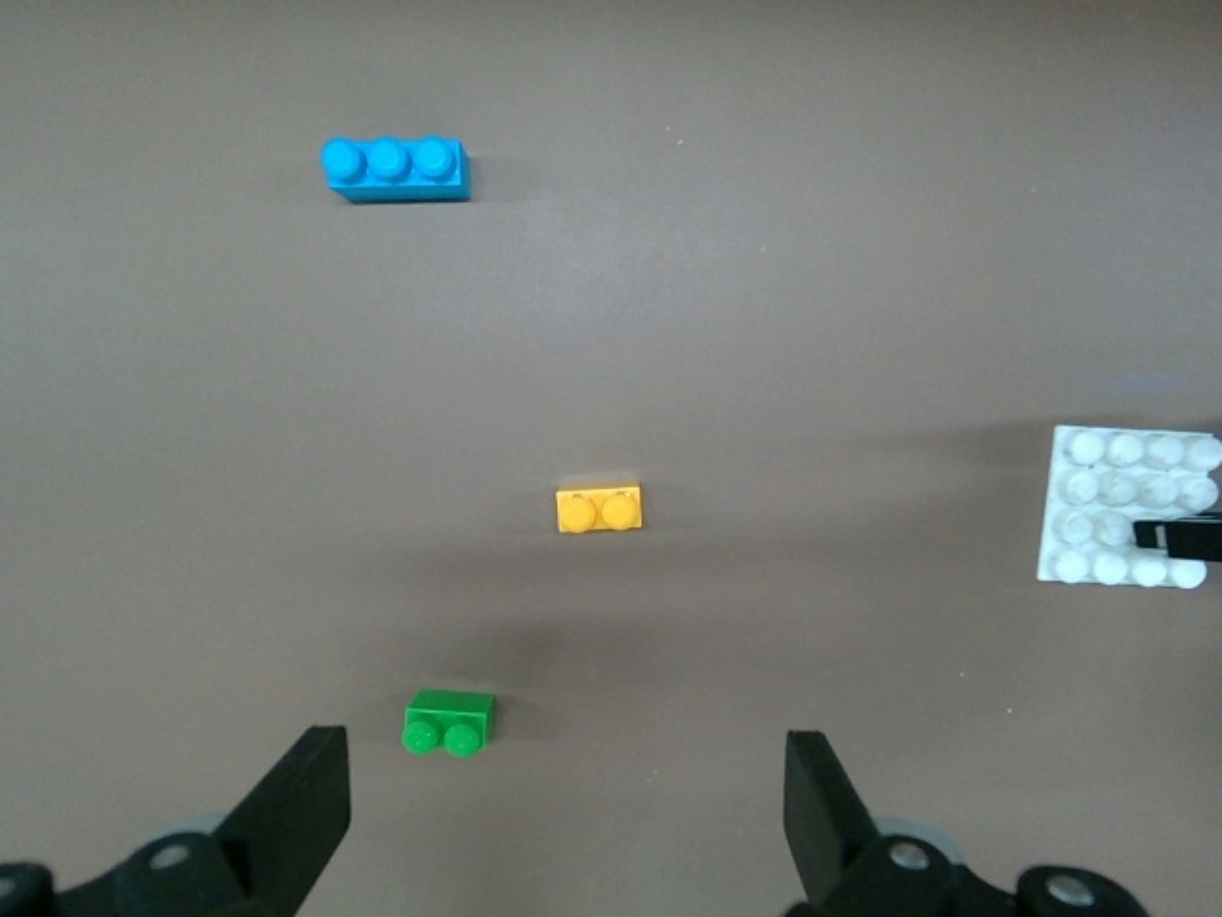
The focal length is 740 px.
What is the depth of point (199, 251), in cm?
55.8
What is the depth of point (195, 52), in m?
0.54
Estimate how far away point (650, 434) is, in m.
0.58
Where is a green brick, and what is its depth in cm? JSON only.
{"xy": [451, 723], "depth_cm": 56.2}
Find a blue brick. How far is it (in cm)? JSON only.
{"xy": [394, 170], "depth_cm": 50.8}
